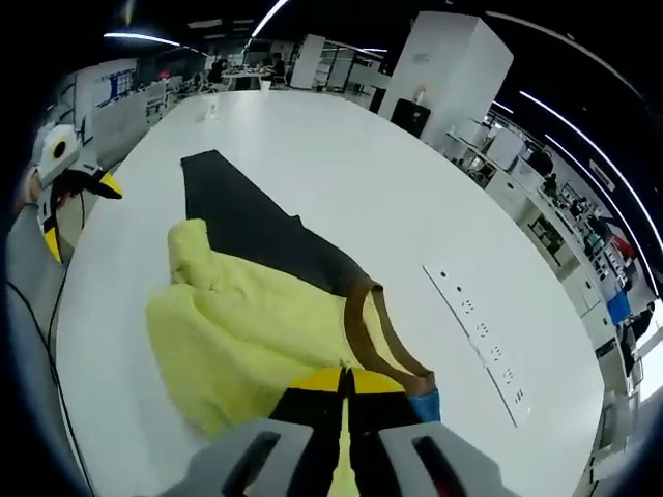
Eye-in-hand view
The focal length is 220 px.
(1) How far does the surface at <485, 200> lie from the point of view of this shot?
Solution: 61.9 centimeters
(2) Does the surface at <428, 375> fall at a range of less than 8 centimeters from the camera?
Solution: no
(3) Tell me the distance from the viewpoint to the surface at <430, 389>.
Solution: 18.1 centimeters
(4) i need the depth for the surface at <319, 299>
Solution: 22.1 centimeters
